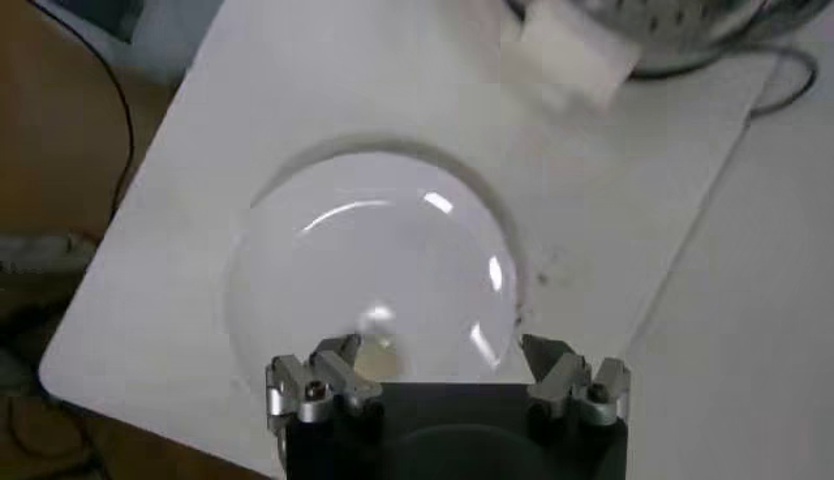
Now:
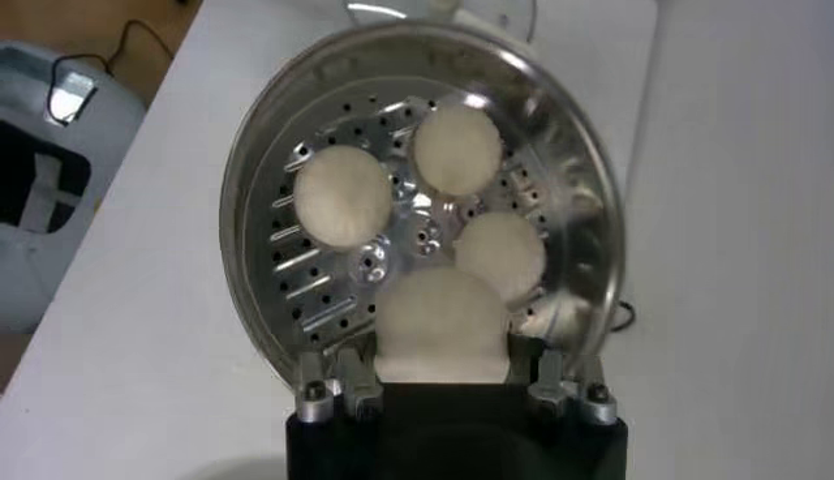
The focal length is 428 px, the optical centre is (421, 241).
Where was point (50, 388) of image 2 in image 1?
[243, 27]
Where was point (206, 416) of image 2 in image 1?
[369, 89]
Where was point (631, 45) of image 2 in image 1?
out of view
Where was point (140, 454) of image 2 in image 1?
[311, 107]
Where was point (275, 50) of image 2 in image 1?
out of view
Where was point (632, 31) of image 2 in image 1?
out of view
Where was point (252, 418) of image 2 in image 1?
[408, 102]
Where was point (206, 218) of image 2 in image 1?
out of view
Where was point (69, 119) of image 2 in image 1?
out of view
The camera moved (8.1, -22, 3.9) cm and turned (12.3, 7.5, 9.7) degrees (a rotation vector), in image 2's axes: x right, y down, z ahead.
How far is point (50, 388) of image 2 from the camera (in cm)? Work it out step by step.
In image 1: (243, 27)
Lens distortion: small
Corrected for the turn = (243, 27) rotated by (-12.3, -7.5, -9.7) degrees = (163, 158)
Parallax in y = 158 - 388 = -230 px
Pixels from centre = 158 - 241 = -83 px
Depth = (focal length * move down - pixels from centre * move ahead) / parallax = (428 * (-22) - (-83) * 3.9) / (-230) = (-9416 - (-323.7)) / (-230) = -9092.3 / (-230) = 39.5 cm
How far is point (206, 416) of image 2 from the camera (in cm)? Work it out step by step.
In image 1: (369, 89)
Lens distortion: small
Corrected for the turn = (369, 89) rotated by (-12.3, -7.5, -9.7) degrees = (298, 199)
Parallax in y = 199 - 416 = -217 px
Pixels from centre = 199 - 241 = -42 px
Depth = (focal length * move down - pixels from centre * move ahead) / parallax = (428 * (-22) - (-42) * 3.9) / (-217) = (-9416 - (-163.8)) / (-217) = -9252.2 / (-217) = 42.6 cm
